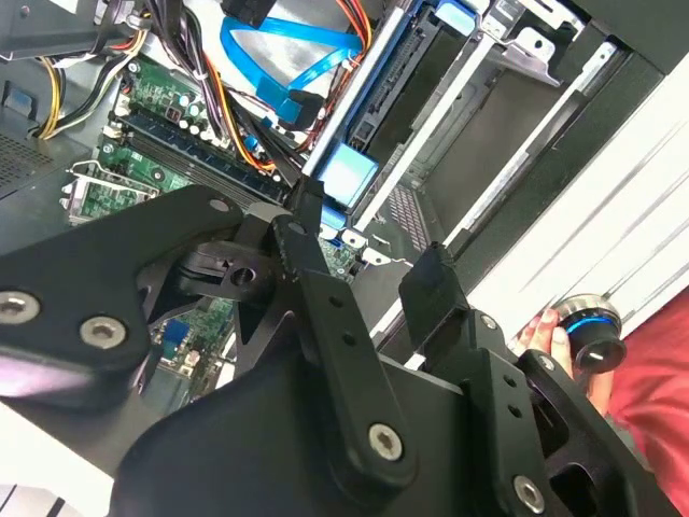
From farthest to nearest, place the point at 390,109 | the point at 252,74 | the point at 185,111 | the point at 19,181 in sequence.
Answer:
1. the point at 185,111
2. the point at 19,181
3. the point at 390,109
4. the point at 252,74

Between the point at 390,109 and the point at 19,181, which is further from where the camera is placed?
the point at 19,181

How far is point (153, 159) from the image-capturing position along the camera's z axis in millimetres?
349

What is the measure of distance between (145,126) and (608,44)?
30.0cm

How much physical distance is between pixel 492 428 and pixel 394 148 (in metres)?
0.156

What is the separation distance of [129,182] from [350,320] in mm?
344

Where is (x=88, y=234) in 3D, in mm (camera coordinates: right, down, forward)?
(-45, -4, 76)

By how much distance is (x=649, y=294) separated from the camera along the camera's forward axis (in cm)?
42.9

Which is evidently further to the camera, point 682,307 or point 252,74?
point 682,307

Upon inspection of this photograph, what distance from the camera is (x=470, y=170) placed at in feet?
0.922

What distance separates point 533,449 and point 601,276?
41.0cm

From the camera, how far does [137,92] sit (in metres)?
0.328

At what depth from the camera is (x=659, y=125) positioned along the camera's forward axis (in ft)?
1.135

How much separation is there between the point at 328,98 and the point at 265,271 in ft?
0.661

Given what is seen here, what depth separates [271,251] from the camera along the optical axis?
0.106 metres

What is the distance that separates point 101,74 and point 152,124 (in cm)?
5.0

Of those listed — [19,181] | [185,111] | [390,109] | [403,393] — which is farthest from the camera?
[185,111]

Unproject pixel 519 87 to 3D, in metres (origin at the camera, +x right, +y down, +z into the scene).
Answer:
(0.112, -0.107, 0.268)

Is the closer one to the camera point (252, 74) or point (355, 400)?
point (355, 400)

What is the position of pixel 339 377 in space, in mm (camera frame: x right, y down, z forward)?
(0, 19, 69)

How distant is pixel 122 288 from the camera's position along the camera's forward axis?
2.73 inches

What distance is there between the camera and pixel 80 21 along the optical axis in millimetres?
239

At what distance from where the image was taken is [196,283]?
9.6cm
